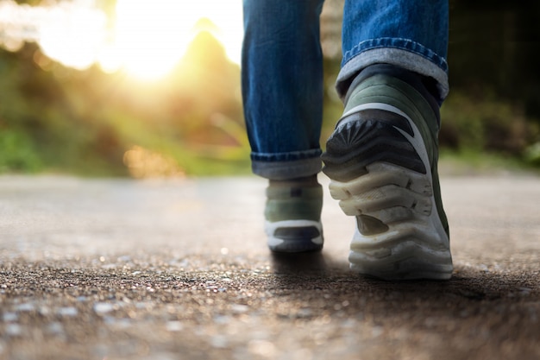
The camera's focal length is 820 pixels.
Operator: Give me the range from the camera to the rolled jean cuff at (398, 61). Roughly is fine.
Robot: around 93 centimeters
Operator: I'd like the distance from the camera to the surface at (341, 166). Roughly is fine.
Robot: around 88 centimeters
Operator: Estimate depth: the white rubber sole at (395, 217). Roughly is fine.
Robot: around 88 centimeters
